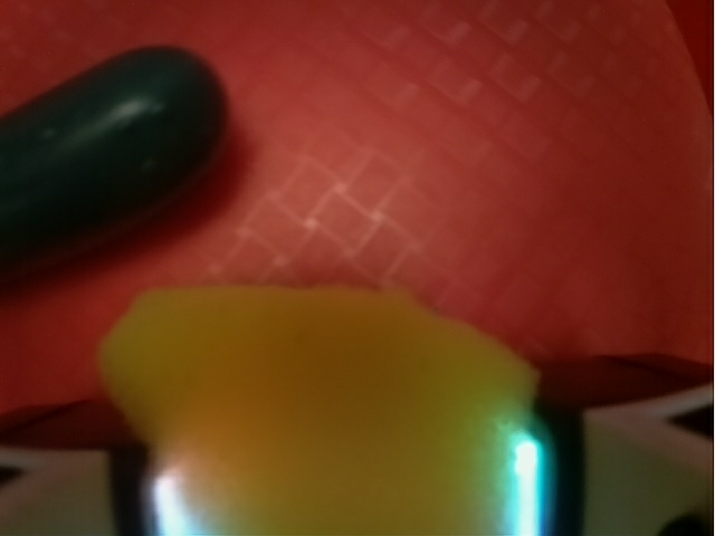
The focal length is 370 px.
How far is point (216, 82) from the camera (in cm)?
4.7
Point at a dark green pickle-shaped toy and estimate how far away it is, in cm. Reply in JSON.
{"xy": [94, 151], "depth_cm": 4.3}
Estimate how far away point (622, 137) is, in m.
0.069
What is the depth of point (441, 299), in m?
0.064
